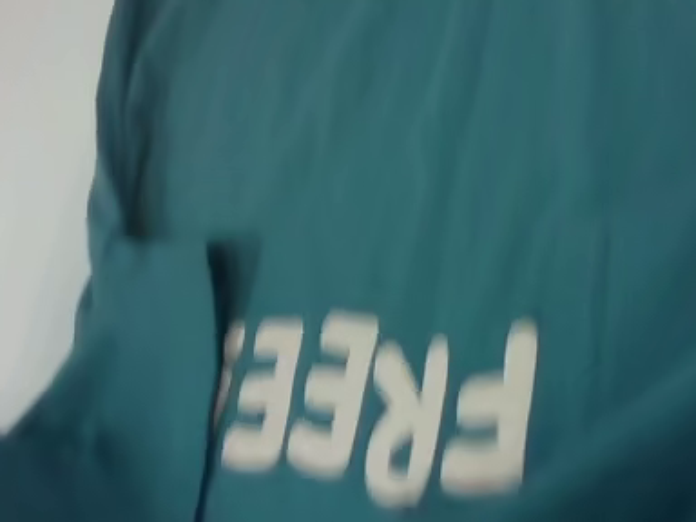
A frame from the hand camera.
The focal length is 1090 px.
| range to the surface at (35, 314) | 60 cm. |
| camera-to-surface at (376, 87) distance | 43 cm. |
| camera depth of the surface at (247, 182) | 48 cm. |
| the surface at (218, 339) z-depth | 44 cm. |
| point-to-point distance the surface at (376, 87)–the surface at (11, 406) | 28 cm. |
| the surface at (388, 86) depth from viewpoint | 43 cm. |
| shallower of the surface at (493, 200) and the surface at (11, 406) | The surface at (493, 200). |
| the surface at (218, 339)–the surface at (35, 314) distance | 19 cm. |
